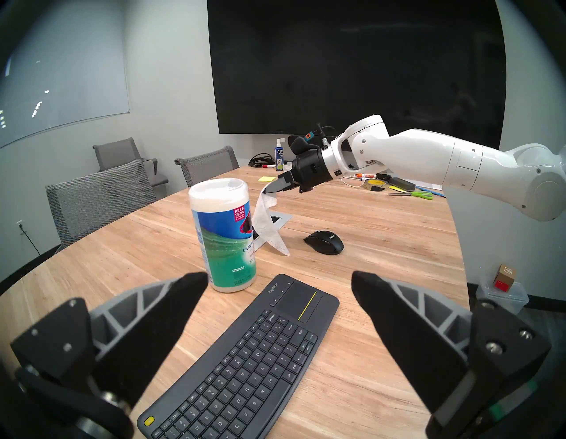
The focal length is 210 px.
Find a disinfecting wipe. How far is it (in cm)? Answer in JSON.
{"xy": [221, 200], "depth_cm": 34.6}
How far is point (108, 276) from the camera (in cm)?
47.4
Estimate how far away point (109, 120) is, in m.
1.993
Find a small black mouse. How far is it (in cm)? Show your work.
Location: (325, 241)
Endpoints: (313, 232), (339, 253)
Size in the image = √((339 − 313)² + (253 − 232)²) = 33 px
Real size ≈ 8.5 cm
Distance = focal length × real size / size in the image = 210 × 8.5 / 33 = 54.1 cm
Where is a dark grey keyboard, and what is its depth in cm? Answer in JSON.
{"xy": [242, 391], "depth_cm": 25.2}
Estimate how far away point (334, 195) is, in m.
0.920
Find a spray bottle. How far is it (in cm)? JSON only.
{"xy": [278, 148], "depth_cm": 126.6}
